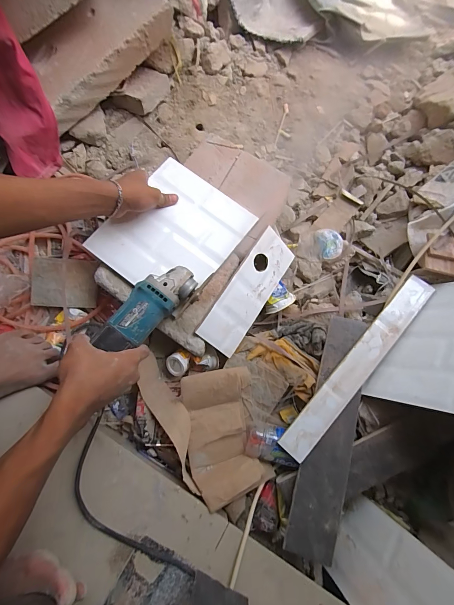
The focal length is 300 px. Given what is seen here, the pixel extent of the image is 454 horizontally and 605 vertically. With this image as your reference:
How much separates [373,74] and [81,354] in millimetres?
966

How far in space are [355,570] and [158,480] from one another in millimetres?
339

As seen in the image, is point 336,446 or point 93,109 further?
point 93,109

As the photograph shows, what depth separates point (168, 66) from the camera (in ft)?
2.284

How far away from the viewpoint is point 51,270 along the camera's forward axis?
1.944 ft

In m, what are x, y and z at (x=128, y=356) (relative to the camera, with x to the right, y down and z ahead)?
(-0.140, 0.076, 0.425)

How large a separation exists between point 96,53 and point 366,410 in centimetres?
82.7

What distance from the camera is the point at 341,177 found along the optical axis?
0.715m

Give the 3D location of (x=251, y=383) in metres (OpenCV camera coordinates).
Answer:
(0.047, 0.155, 0.576)

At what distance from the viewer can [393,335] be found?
540 millimetres

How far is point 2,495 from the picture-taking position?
12.19 inches

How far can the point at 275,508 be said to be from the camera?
0.535 m

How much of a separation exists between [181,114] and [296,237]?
40.9 centimetres

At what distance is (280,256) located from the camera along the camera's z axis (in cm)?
60.3

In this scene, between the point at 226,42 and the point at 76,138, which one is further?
the point at 226,42

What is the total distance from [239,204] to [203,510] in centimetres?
54.2

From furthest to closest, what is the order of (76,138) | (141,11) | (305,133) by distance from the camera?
(305,133) → (76,138) → (141,11)

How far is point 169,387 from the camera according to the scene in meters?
0.576

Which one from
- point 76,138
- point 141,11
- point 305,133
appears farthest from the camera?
point 305,133

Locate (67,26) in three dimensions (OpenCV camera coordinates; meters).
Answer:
(-0.303, -0.526, 0.571)

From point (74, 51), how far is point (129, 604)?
0.930 meters

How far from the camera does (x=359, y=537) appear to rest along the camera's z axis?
49.7 centimetres

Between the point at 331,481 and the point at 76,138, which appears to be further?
the point at 76,138
